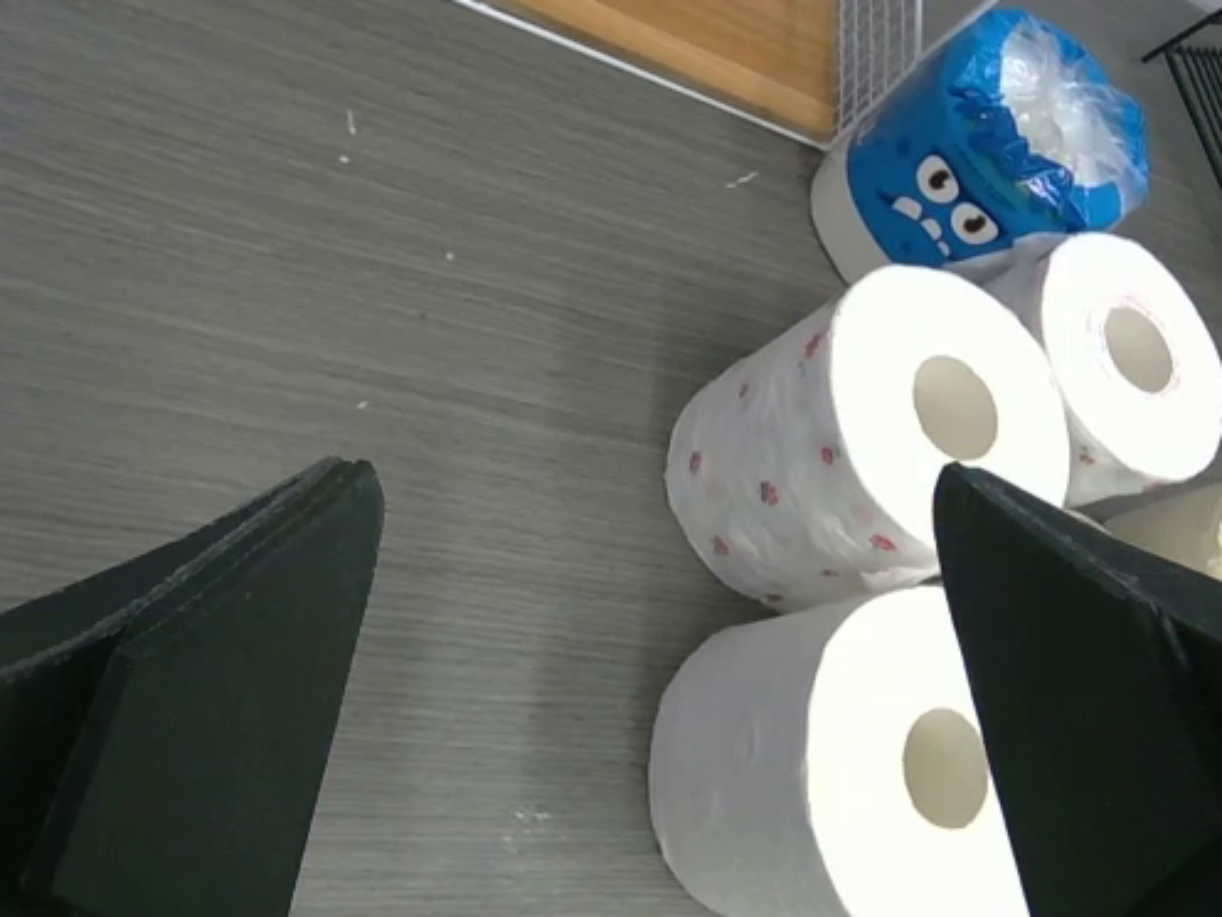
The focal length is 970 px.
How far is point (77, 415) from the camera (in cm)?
30.7
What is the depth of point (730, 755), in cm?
30.4
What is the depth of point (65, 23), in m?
0.346
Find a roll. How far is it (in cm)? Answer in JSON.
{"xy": [809, 457], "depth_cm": 31.6}
